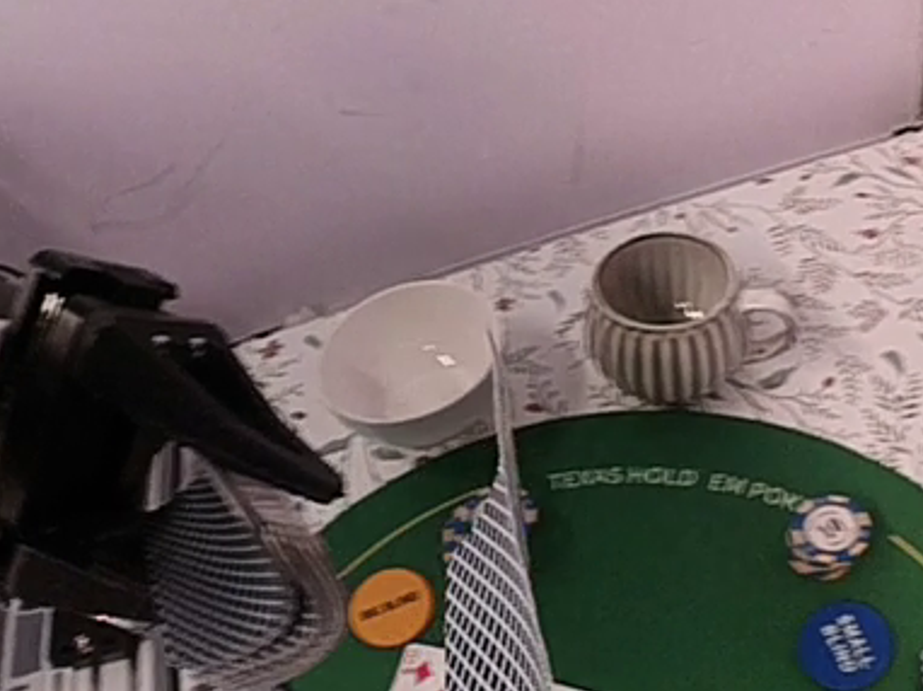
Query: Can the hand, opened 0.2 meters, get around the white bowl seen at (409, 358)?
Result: Yes.
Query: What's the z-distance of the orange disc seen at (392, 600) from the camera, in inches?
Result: The estimated depth of the orange disc seen at (392, 600) from the camera is 17.3 inches.
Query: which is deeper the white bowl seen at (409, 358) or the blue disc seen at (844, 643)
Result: Between the white bowl seen at (409, 358) and the blue disc seen at (844, 643), the more distant from the lens is the white bowl.
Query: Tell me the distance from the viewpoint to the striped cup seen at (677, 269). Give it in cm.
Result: The depth of the striped cup seen at (677, 269) is 51.5 centimeters.
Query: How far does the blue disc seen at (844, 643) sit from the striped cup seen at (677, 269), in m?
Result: The actual distance between the striped cup seen at (677, 269) and the blue disc seen at (844, 643) is close to 0.250 meters.
